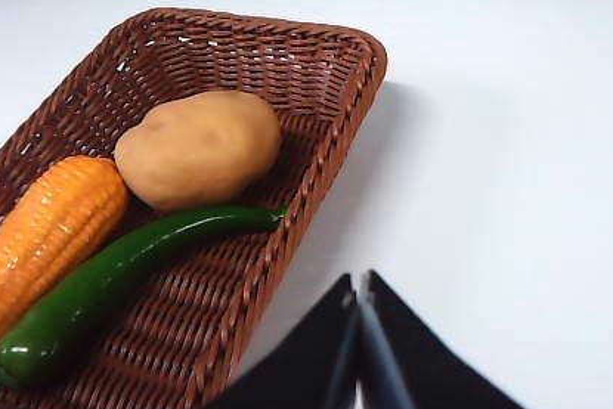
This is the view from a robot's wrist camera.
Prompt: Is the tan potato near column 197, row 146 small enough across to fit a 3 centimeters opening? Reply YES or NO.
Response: NO

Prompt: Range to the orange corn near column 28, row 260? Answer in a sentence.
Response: The distance between the lens and the orange corn near column 28, row 260 is 33.3 centimeters.

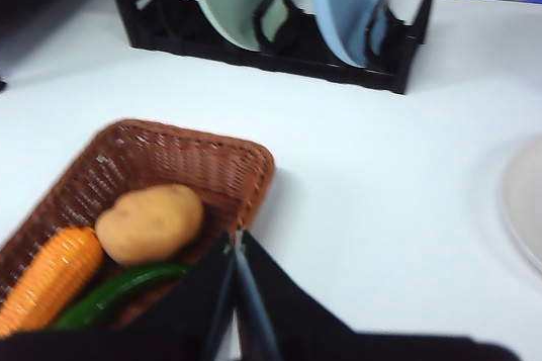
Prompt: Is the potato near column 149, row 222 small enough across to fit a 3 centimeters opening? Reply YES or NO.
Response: NO

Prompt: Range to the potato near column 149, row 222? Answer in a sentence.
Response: The distance between the lens and the potato near column 149, row 222 is 37.5 centimeters.

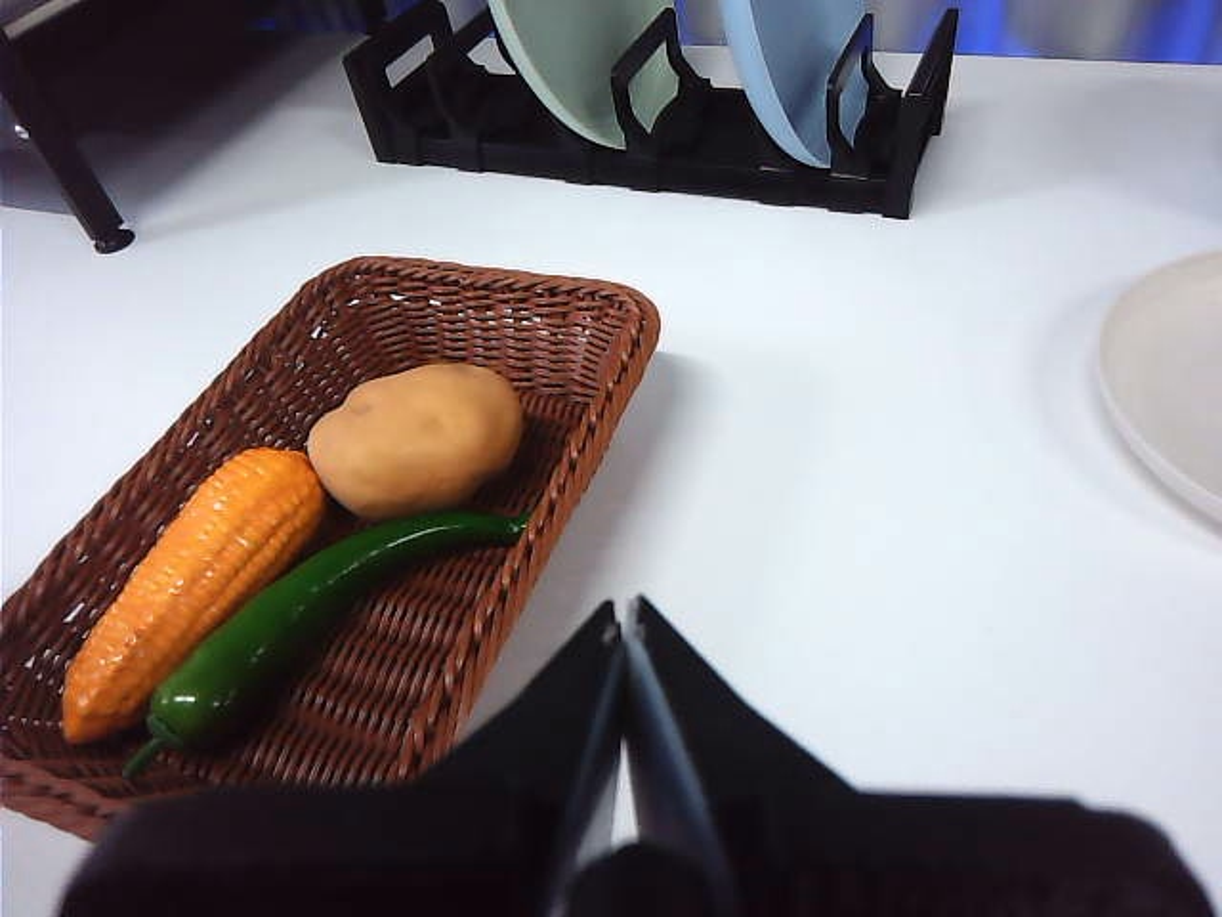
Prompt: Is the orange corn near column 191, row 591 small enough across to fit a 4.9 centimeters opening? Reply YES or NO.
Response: YES

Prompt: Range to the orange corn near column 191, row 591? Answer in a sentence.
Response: The distance between the lens and the orange corn near column 191, row 591 is 33.2 centimeters.

